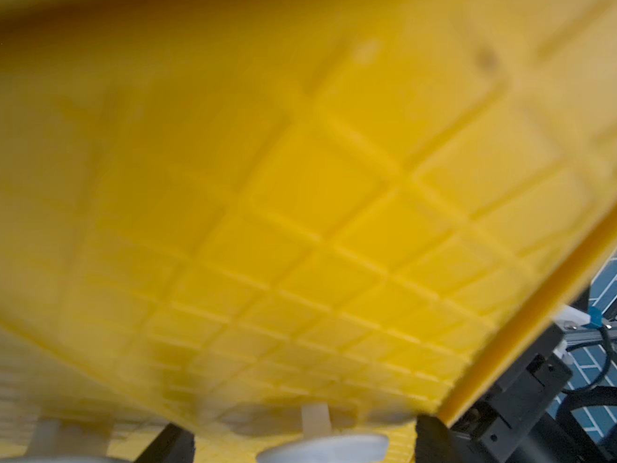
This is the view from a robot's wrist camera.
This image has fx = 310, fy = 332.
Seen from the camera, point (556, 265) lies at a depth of 5.9 cm.
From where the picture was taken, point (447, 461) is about 7.1 cm away.
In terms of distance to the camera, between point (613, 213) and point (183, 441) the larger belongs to point (183, 441).
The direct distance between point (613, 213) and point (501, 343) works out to 3.3 cm.
